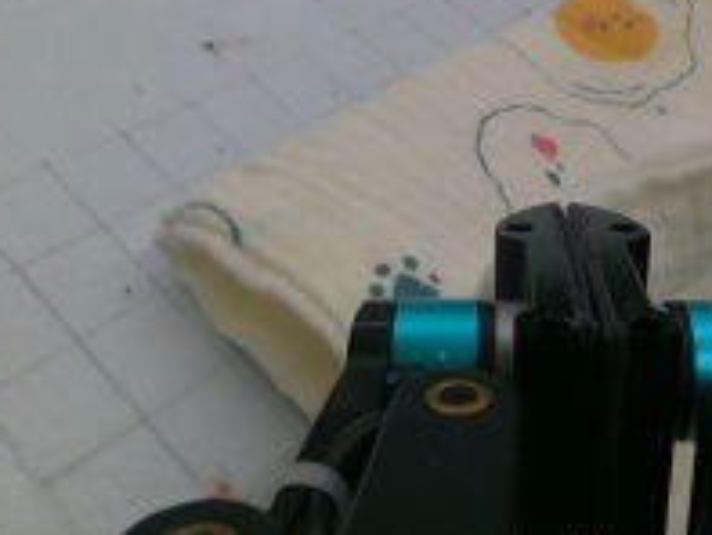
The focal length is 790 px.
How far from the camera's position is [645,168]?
0.160 metres

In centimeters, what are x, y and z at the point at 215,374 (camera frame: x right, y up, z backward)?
(-2.8, -2.2, -17.1)

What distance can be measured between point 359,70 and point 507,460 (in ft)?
0.619

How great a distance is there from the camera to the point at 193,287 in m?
0.178

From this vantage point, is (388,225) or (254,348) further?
(388,225)

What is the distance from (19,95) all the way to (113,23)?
38 millimetres

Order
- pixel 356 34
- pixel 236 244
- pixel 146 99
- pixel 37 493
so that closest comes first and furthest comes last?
pixel 37 493 < pixel 236 244 < pixel 146 99 < pixel 356 34

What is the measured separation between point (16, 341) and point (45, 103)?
73 millimetres

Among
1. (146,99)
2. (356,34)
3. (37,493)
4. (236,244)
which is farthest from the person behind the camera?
(356,34)

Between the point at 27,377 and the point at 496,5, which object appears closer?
the point at 27,377

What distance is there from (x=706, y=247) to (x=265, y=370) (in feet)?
0.329

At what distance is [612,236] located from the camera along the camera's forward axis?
3.85 inches

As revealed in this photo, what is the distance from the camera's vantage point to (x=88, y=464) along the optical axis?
15.7 cm

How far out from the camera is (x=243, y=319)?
17.1 cm

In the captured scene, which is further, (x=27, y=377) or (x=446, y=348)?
(x=27, y=377)

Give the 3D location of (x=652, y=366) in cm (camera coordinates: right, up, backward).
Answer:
(3.0, -1.0, -7.6)

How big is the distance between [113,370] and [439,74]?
128mm

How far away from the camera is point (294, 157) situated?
8.09 inches

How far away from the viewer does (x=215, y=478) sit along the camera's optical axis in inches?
6.18

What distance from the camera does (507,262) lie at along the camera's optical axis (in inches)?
3.97

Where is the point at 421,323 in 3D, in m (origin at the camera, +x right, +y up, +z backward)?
(0.007, -0.006, -0.087)

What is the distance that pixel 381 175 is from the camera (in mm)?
205
